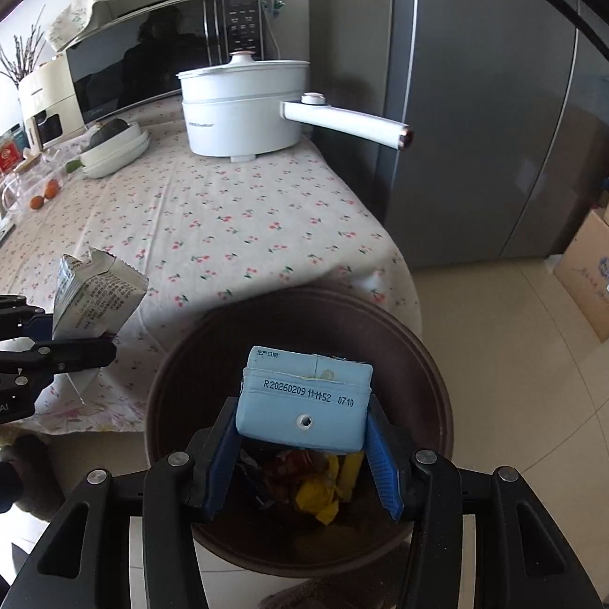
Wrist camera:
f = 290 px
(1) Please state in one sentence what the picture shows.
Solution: A gripper holds a light blue carton above a brown bin containing some rubbish, beside a table with a floral cloth and a white pot on it.
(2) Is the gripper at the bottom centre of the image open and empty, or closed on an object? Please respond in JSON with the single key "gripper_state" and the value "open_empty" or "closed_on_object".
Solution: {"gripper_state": "closed_on_object"}
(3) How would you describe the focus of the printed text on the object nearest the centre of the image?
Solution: Sharp and legible.
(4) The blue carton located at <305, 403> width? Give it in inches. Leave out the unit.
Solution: 1.9
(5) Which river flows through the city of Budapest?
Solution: The Danube flows through Budapest.
